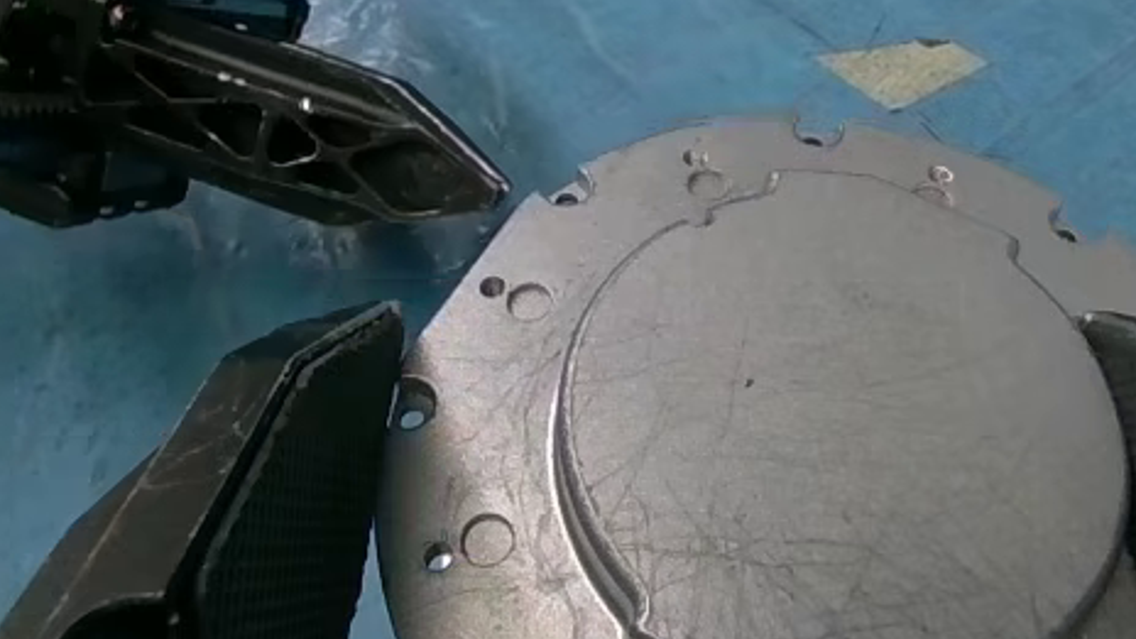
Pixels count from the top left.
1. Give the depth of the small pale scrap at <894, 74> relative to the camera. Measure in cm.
Close to 21.2 cm.
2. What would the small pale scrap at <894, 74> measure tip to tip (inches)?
About 1.1 in.
